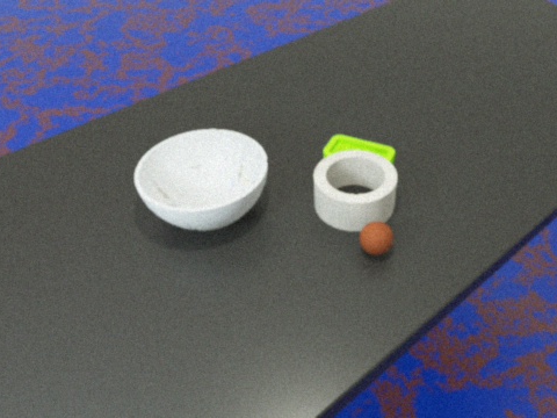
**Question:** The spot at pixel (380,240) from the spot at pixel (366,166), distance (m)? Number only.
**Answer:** 0.134

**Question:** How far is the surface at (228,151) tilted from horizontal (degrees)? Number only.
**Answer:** 67

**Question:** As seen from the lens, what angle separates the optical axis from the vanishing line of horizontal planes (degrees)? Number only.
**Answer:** 43

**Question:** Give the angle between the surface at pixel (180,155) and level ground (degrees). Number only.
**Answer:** 69

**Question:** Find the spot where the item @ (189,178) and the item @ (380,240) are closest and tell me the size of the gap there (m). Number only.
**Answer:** 0.131

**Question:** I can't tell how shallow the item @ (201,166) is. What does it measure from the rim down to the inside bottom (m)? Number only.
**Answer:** 0.066

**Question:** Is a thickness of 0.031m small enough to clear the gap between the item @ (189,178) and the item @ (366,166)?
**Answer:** Yes.

